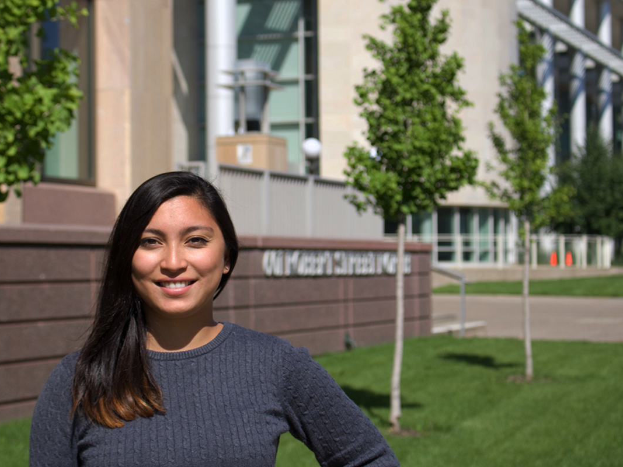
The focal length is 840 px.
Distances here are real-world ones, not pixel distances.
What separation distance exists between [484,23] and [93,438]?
35.6 meters

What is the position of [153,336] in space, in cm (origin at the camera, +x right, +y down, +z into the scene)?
(-41, 27, 220)

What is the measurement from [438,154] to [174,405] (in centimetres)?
670

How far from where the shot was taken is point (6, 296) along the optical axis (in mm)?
8234

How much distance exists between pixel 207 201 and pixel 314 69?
3194cm

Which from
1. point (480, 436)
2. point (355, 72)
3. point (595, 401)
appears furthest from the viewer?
point (355, 72)

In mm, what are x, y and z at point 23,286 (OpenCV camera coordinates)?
(-2900, 531, 8399)

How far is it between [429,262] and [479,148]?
65.7ft

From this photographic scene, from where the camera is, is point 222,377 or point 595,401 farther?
point 595,401

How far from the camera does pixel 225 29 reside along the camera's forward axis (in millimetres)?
21723

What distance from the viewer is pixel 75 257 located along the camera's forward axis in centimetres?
899

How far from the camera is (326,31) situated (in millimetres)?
32660

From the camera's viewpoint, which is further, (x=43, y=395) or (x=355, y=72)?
(x=355, y=72)

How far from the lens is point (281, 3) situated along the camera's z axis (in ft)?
109

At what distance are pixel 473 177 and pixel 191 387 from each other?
275 inches

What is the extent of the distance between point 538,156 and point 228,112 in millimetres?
10924

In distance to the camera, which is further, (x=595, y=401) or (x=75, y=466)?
(x=595, y=401)

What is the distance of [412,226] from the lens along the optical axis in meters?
36.3

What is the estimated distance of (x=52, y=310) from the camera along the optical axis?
8.71m

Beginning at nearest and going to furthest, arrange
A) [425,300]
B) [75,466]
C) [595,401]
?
[75,466]
[595,401]
[425,300]

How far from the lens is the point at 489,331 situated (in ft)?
59.2

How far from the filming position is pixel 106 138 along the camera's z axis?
12351 mm

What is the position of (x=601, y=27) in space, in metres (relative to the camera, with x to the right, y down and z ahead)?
(16.05, -11.44, 46.46)
